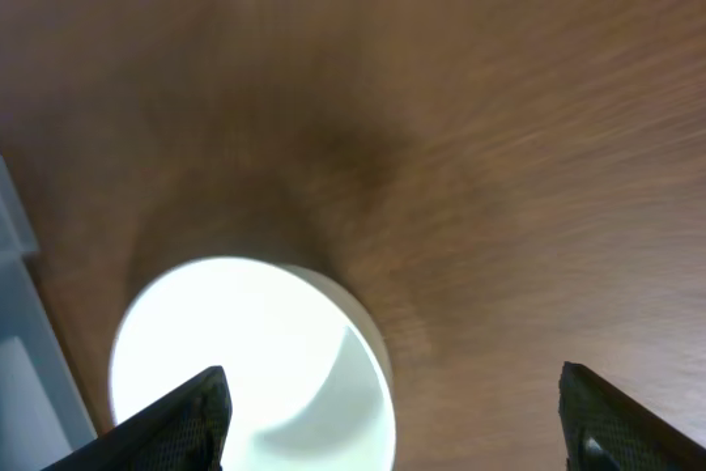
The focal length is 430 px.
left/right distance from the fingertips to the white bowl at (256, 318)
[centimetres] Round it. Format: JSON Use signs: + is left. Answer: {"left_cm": 6}
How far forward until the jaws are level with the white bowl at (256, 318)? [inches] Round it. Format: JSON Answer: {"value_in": 4}
